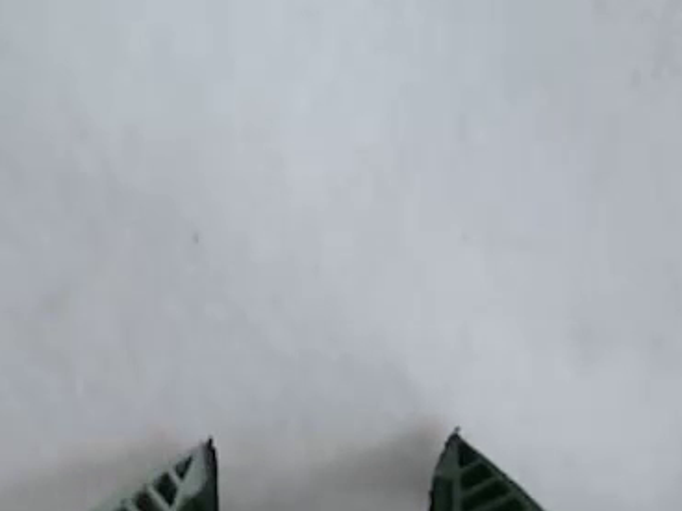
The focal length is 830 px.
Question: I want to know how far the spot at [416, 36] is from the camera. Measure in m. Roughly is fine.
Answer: About 0.15 m

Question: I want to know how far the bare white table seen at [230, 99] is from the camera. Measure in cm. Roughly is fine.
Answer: About 14 cm

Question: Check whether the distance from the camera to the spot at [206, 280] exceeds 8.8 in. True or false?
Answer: False

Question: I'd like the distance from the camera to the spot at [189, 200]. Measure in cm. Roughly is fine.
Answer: About 14 cm

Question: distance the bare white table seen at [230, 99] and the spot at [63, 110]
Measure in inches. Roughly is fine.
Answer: About 1 in

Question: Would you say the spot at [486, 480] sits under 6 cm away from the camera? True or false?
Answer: False

